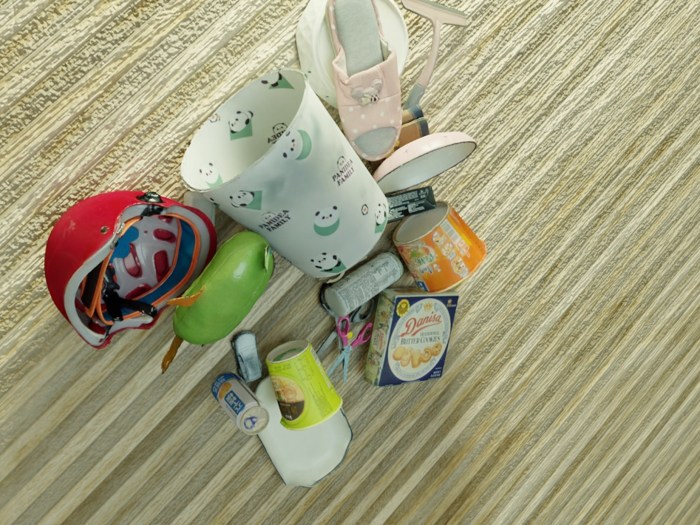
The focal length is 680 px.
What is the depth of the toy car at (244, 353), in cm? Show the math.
Edge pixels: (241, 331), (252, 382)
Physical size parallel to the image plane ≈ 8.9 cm
Apparent size = √((252 - 241)² + (382 - 331)²) = 52 px
Depth = focal length × physical size / apparent size = 680 × 8.9 / 52 = 116.4 cm
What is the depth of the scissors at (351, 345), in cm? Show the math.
Edge pixels: (340, 317), (329, 375)
Physical size parallel to the image plane ≈ 10.7 cm
Apparent size = √((340 - 329)² + (375 - 317)²) = 59 px
Depth = focal length × physical size / apparent size = 680 × 10.7 / 59 = 123.3 cm
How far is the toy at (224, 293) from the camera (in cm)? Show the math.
Edge pixels: (272, 250), (161, 367)
Physical size parallel to the image plane ≈ 23.4 cm
Apparent size = √((272 - 161)² + (367 - 250)²) = 161 px
Depth = focal length × physical size / apparent size = 680 × 23.4 / 161 = 98.8 cm
